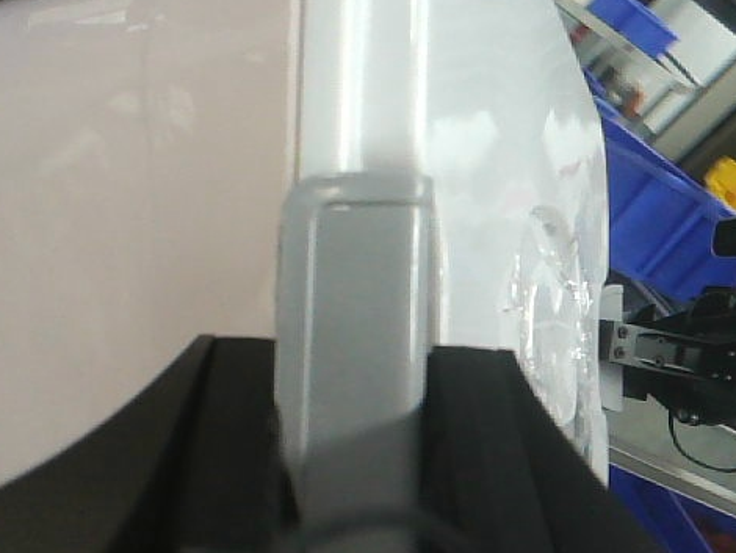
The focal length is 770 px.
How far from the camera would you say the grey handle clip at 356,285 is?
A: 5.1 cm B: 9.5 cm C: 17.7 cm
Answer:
B
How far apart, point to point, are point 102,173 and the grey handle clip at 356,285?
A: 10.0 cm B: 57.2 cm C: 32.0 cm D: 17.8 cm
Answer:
A
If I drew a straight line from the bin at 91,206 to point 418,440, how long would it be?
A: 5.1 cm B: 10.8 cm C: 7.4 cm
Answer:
B
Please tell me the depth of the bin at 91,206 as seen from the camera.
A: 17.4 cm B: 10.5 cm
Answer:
A
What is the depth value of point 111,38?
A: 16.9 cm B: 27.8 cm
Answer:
A
